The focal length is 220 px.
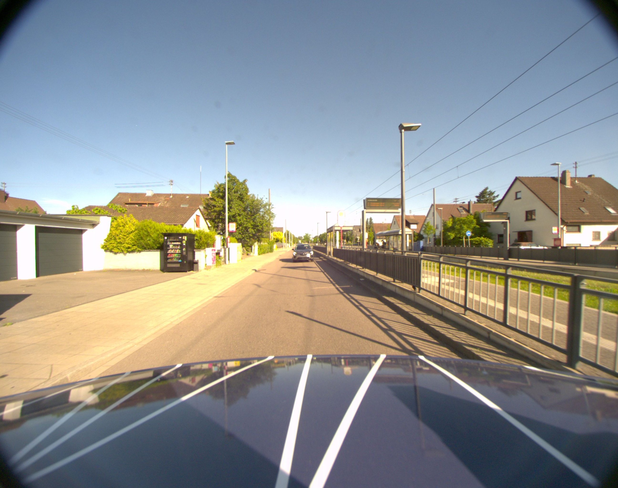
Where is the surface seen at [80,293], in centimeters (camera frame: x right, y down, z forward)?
(-728, 149, 687)

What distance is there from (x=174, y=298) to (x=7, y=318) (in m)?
3.11

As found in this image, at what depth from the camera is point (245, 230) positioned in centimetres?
2555

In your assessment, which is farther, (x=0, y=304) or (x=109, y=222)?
(x=109, y=222)

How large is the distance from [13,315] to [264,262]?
13989 millimetres

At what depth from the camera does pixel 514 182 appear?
28785 mm

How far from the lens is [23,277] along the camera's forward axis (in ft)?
27.2

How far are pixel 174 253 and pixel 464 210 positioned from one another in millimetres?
51564

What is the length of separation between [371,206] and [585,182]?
127ft

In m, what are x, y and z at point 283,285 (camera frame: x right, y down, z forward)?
(-1.13, 1.63, 9.10)

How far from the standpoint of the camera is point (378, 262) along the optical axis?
765cm

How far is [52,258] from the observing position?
9537 millimetres

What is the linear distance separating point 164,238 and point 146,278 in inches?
78.4

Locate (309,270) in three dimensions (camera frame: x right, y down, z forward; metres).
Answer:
(-0.04, 1.51, 13.71)

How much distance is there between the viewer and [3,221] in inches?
302

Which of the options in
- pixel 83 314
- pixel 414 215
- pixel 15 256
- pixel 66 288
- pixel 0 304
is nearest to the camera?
pixel 83 314

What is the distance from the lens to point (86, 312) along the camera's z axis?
512 cm

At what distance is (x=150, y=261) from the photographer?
458 inches

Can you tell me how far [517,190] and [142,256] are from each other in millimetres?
40754

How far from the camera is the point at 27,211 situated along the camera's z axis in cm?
3121

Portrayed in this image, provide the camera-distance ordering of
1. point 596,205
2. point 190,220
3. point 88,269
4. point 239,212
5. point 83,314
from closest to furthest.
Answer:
point 83,314 < point 88,269 < point 190,220 < point 239,212 < point 596,205

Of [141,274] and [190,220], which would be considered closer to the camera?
[141,274]
